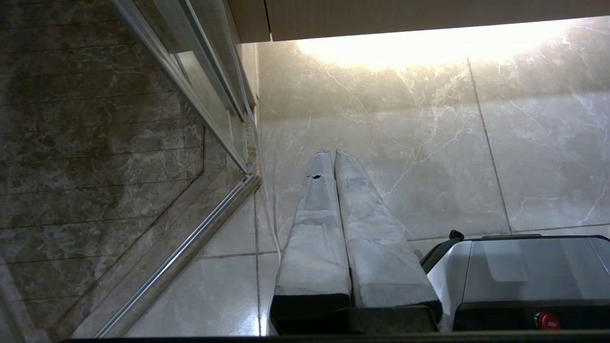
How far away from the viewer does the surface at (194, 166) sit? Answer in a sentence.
The surface at (194, 166) sits about 731 mm away.
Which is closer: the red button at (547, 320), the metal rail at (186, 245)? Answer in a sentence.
The nearer one is the red button.
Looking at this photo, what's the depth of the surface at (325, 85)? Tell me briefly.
About 816 mm from the camera.
